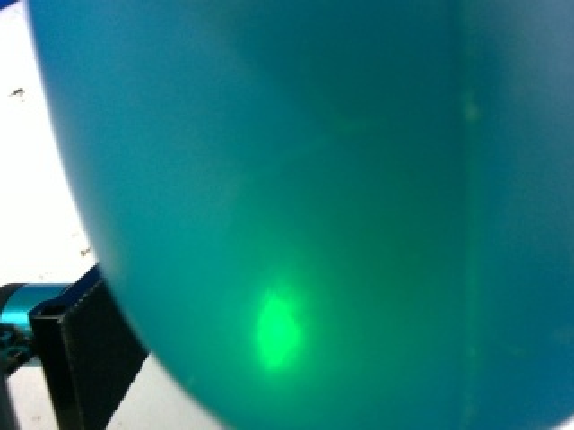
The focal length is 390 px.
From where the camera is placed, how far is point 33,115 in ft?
0.784

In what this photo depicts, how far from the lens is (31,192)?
0.696 ft

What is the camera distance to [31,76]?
0.255m

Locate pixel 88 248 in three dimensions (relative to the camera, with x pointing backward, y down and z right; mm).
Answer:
(-194, 16, -97)

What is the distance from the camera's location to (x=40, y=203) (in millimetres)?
209

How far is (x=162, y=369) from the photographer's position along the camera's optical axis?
0.538ft

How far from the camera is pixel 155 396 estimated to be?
160 millimetres

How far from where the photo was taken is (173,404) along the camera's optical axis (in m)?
0.159

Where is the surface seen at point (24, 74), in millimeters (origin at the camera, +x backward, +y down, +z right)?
(-256, -91, -170)

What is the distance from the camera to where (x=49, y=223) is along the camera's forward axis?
7.97 inches

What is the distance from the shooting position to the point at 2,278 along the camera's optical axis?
0.622ft

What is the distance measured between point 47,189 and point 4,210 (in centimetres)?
2.3

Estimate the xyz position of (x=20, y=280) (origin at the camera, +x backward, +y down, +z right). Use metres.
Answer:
(-0.188, 0.031, -0.127)
